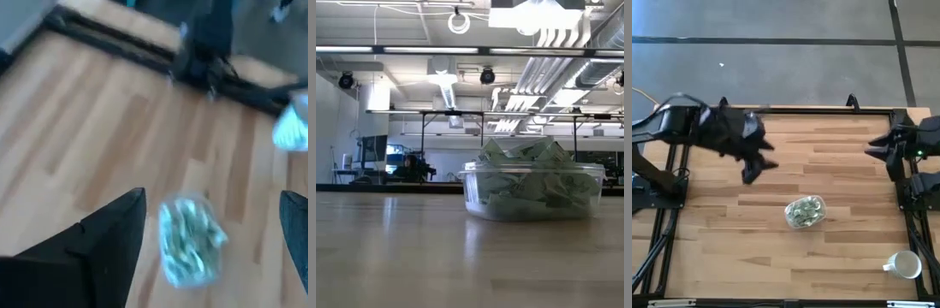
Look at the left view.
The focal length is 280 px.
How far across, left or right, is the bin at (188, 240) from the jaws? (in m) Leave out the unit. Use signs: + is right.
-0.017
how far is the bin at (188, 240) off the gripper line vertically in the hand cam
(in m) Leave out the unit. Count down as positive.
0.222
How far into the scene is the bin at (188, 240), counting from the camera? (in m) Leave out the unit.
0.446
